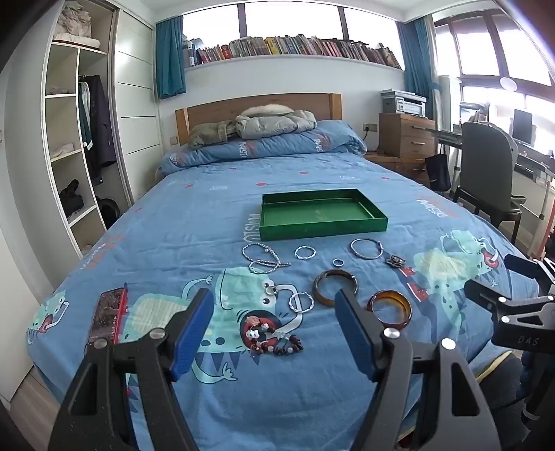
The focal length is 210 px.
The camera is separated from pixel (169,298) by 341 millimetres.
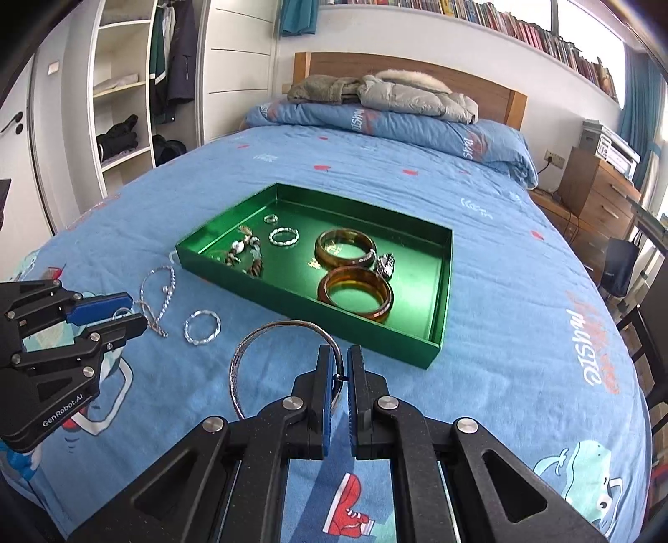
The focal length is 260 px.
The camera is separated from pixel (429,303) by 275 millimetres.
